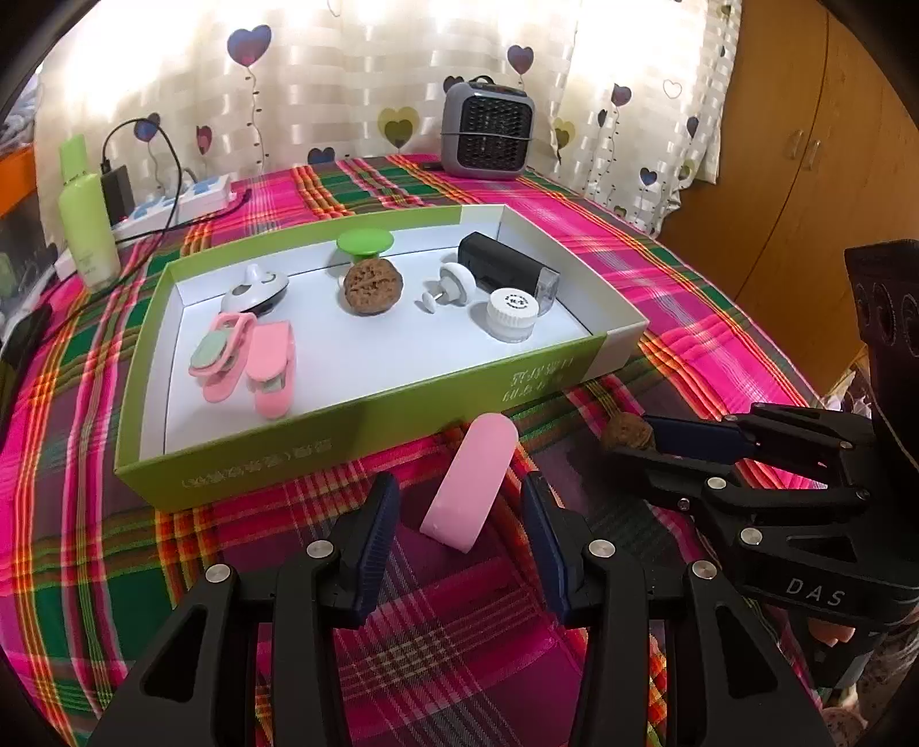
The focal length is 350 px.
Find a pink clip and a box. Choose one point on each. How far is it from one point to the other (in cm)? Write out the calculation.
Pink clip: pixel (468, 480), depth ≈ 11.1 cm
Box: pixel (367, 425), depth ≈ 11.6 cm
Difference across the image ≈ 3.8 cm
Depth difference = 11.6 − 11.1 = 0.5 cm
Distance = √(difference across the image² + depth difference²) = √(3.8² + 0.5²) = 3.8 cm
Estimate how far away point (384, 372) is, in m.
0.161
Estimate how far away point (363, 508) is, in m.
0.094
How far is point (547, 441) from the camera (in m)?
0.149
